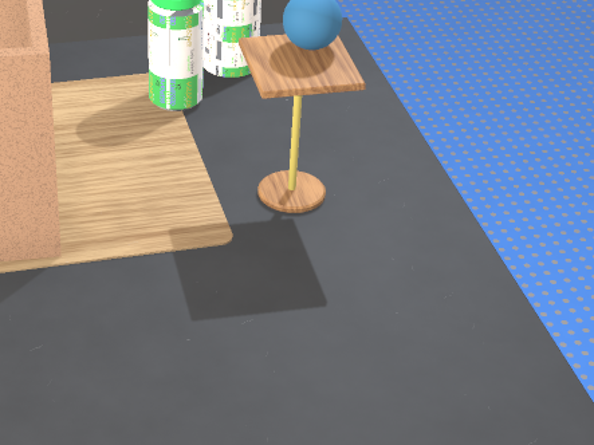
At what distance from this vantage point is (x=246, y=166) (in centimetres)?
141.3

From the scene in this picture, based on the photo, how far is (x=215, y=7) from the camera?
150.5 centimetres

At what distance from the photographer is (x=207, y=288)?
1246 mm

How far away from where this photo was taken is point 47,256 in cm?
126.5

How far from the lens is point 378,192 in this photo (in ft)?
4.555

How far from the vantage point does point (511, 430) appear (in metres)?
1.121

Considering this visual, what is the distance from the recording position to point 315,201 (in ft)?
4.446

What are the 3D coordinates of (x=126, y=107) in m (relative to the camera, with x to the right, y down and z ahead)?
(-0.190, -0.128, 1.491)

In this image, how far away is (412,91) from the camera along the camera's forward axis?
2.833 m

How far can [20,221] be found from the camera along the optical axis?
1.235m
